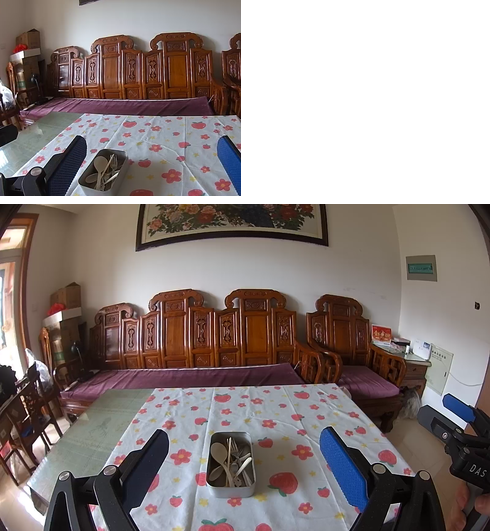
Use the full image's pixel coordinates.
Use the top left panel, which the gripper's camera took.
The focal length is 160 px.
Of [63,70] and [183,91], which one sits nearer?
[183,91]

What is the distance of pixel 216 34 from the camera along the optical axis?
129.5cm

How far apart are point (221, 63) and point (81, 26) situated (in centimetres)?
165.8

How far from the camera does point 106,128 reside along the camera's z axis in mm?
904

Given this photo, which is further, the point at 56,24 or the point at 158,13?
the point at 56,24

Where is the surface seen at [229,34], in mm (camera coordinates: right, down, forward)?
(1049, -633, 1233)

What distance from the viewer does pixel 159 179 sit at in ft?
1.610

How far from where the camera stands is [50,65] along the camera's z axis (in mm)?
2121

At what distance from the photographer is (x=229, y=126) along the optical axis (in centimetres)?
69.2

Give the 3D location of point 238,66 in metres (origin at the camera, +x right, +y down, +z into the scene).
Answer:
(1.114, -0.301, 1.221)

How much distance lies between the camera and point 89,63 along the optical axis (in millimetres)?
1868

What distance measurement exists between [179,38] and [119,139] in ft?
3.791

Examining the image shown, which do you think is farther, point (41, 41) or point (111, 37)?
point (41, 41)

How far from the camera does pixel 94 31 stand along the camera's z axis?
5.872 ft

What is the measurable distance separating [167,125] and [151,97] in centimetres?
78.0

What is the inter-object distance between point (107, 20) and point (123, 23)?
199 millimetres

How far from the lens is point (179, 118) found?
88.8 centimetres
